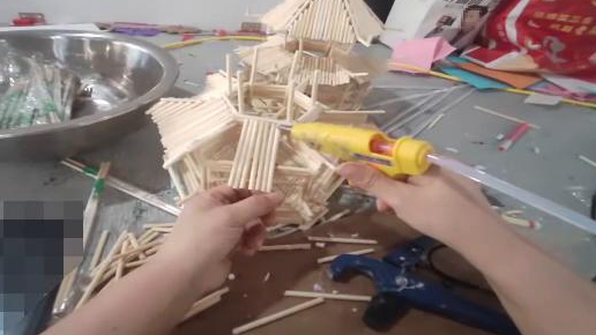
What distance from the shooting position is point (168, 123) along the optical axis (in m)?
0.34

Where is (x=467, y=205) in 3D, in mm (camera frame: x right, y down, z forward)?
(101, 28, 243)

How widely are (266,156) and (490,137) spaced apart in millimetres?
433

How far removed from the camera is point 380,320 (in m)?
0.32

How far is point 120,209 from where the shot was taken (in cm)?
36.5

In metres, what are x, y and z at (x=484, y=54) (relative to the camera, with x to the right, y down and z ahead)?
(0.433, -0.355, 0.859)

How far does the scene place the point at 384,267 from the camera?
35.2 centimetres

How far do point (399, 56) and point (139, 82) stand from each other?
570 mm

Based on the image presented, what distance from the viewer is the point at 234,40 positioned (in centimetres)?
79.6

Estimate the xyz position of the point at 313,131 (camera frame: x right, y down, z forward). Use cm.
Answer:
(1.1, -3.6, 27.3)

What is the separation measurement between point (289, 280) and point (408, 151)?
19.2 cm

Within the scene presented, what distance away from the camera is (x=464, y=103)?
2.220 ft

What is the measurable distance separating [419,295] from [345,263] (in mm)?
64

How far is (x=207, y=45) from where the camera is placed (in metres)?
0.73

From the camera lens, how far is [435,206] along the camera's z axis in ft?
0.81

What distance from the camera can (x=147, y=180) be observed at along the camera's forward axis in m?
0.40
